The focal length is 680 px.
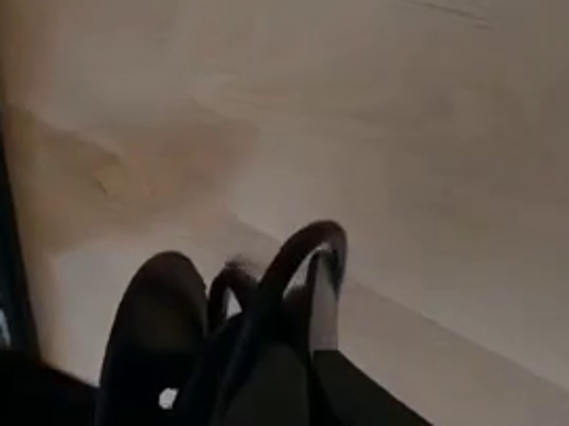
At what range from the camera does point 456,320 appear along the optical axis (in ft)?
0.759

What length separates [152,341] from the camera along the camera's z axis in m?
0.125

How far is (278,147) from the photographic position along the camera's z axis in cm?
24.9

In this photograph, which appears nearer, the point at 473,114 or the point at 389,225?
the point at 473,114

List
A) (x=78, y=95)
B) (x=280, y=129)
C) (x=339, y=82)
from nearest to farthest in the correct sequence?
1. (x=339, y=82)
2. (x=280, y=129)
3. (x=78, y=95)

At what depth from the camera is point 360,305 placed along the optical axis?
10.14 inches

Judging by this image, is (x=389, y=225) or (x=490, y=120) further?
(x=389, y=225)

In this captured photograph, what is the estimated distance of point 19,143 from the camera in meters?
0.369

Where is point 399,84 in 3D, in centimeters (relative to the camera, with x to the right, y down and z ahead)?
(3.4, -3.8, 20.9)

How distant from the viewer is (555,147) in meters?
0.188

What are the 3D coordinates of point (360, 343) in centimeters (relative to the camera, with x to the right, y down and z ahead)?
(2.9, 5.1, 26.5)

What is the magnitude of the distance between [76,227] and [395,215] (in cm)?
20.2

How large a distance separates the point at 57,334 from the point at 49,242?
0.265 feet

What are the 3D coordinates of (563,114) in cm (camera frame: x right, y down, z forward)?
(7.3, -2.6, 18.3)

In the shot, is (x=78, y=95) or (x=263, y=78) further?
(x=78, y=95)

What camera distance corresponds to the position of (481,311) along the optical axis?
0.224 m

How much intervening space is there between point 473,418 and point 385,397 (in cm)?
17.5

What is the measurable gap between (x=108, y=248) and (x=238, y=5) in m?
0.167

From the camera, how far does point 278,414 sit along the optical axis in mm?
78

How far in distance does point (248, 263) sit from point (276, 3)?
4.33 inches

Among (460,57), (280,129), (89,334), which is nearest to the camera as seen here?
(460,57)

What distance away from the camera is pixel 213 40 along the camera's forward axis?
0.807ft
